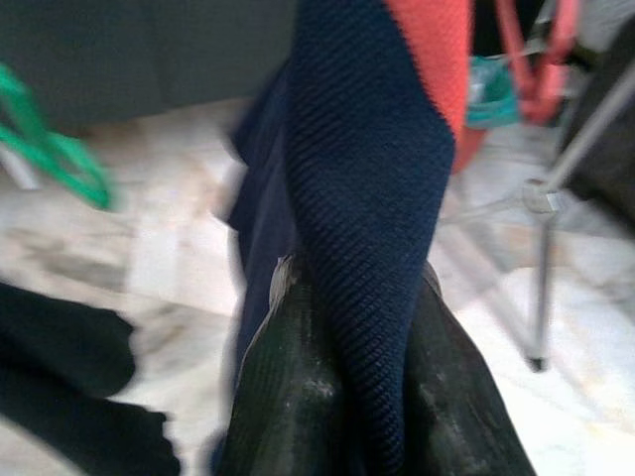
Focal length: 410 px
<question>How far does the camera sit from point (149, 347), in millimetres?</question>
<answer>801 millimetres</answer>
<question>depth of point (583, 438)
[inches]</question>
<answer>30.2 inches</answer>
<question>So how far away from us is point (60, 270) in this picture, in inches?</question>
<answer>34.5 inches</answer>
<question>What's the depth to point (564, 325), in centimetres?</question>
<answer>90.1 centimetres</answer>
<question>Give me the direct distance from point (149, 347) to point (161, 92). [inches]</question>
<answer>21.7 inches</answer>
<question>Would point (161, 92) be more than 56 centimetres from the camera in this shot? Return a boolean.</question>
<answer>true</answer>
